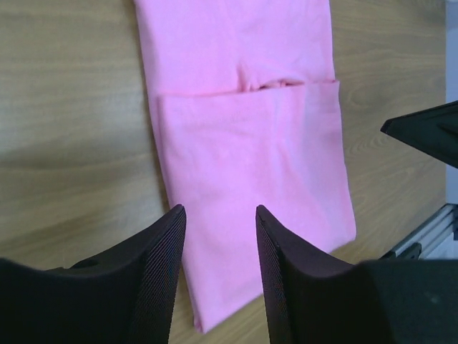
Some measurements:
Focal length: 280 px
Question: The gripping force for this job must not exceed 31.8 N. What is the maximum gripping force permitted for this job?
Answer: 31.8 N

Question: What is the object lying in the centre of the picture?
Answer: A pink piece of fabric

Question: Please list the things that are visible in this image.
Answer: Pink fabric, a wooden surface, black gripper fingers and a dark pointed object are visible.

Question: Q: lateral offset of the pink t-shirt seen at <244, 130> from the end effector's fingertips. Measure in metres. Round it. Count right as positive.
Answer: 0.02

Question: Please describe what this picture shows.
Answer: A pink piece of fabric lies partly folded on a wooden surface, with black gripper fingers in the foreground and another dark pointed object at the right edge.

